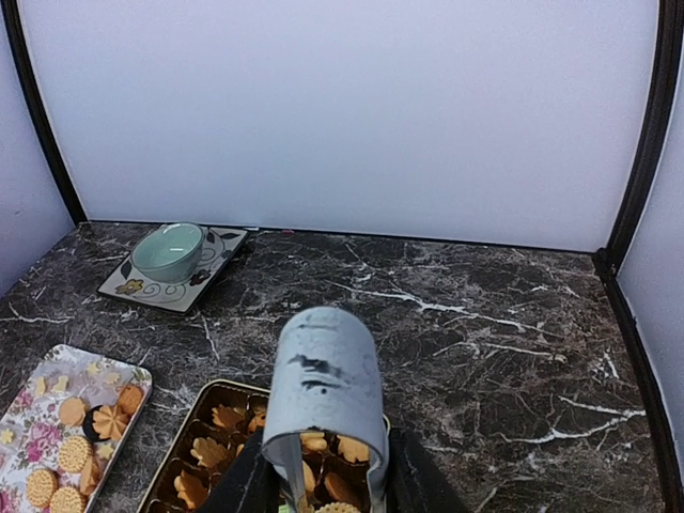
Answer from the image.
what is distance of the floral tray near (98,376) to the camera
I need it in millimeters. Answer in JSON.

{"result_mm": 387}

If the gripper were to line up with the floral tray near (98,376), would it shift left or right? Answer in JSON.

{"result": "left"}

